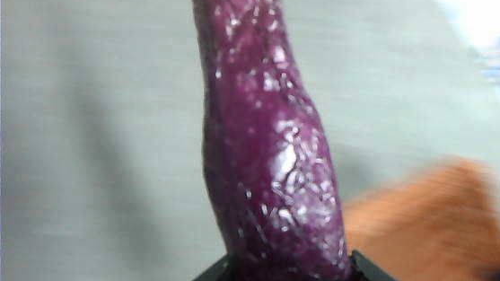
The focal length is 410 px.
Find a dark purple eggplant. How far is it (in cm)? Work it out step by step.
Location: (267, 167)
Opposite edges: (210, 196), (333, 171)
Span in the image = √((333 - 210)² + (196 - 171)²) = 126 px
Actual span ≈ 3.2 cm
Depth = focal length × actual span / span in the image = 410 × 3.2 / 126 = 10.4 cm
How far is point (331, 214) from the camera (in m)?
0.103
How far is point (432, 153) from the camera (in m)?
0.669
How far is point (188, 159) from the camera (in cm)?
44.2
